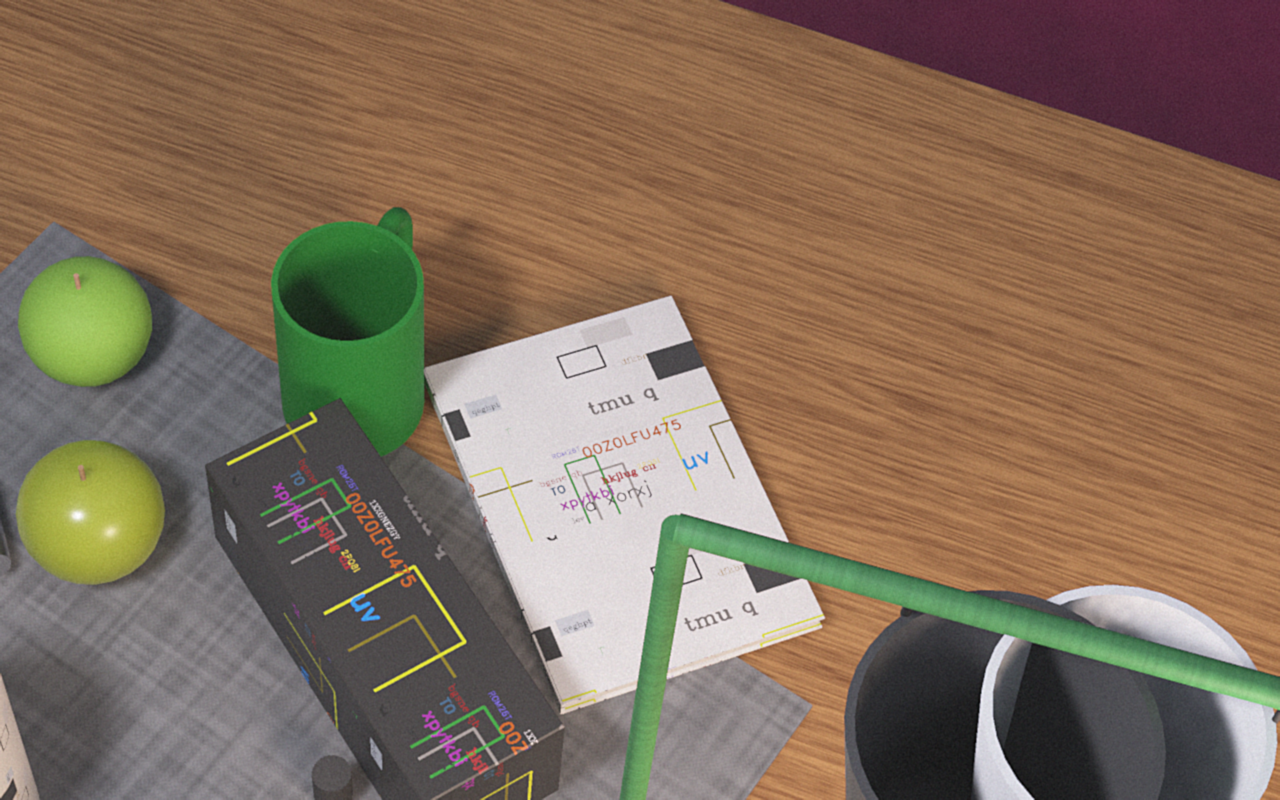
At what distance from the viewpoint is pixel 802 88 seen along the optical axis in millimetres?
1430

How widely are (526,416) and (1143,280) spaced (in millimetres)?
339

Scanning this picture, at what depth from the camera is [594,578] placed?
1248 mm

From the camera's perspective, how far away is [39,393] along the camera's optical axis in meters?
1.293

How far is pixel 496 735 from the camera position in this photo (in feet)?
3.727

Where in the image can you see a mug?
(353, 304)

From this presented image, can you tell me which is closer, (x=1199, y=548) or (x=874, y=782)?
(x=874, y=782)

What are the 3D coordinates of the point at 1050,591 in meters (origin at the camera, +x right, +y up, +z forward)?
(0.200, -0.093, 1.275)

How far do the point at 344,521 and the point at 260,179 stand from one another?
26.1cm

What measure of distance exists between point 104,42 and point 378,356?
316mm

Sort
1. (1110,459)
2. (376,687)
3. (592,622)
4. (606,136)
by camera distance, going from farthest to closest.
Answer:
1. (606,136)
2. (1110,459)
3. (592,622)
4. (376,687)

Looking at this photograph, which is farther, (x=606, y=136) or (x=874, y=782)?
(x=606, y=136)

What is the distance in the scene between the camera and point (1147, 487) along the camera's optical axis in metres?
1.310

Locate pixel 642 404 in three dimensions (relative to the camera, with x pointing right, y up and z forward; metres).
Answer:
(0.001, -0.002, 1.301)

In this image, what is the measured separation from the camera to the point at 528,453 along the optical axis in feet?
4.204

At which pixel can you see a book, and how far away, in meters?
[601, 490], 1.273 meters

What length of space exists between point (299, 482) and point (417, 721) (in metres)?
0.131

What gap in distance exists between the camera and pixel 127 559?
1207mm

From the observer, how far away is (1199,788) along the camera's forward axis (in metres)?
0.796
